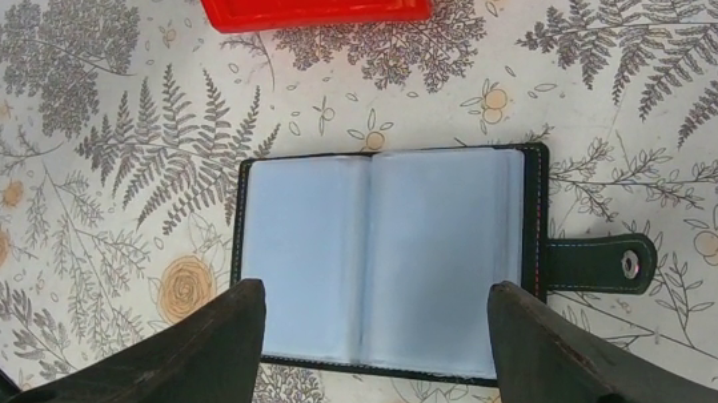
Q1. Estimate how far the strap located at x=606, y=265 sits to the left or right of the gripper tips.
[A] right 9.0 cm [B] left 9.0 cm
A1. A

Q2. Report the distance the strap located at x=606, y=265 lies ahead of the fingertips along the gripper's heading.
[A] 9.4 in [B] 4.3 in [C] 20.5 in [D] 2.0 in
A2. D

